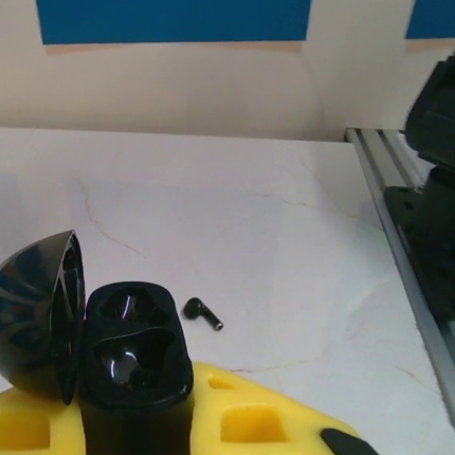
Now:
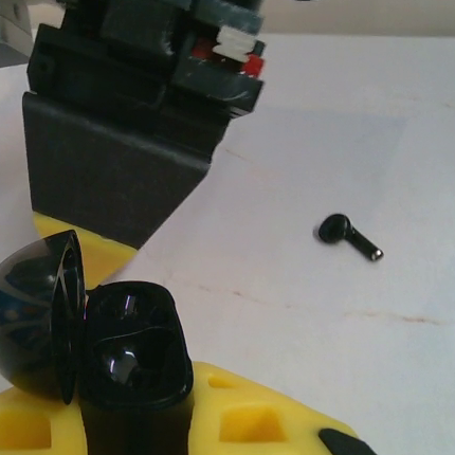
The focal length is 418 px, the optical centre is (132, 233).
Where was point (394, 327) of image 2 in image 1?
hidden
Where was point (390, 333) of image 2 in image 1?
hidden
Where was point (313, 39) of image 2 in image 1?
[200, 140]
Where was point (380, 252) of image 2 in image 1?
[221, 324]
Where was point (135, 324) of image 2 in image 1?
on the gripper
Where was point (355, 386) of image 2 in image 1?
hidden
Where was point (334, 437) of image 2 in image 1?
on the gripper
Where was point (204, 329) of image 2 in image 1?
hidden
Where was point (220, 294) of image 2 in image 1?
hidden
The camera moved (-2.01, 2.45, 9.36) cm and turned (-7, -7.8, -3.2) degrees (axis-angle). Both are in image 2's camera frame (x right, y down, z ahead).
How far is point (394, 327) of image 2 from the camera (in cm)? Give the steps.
Same point in image 1: hidden, so can't triangulate
Depth: about 17.6 cm
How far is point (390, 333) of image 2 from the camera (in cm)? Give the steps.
Same point in image 1: hidden, so can't triangulate
Depth: about 17.4 cm
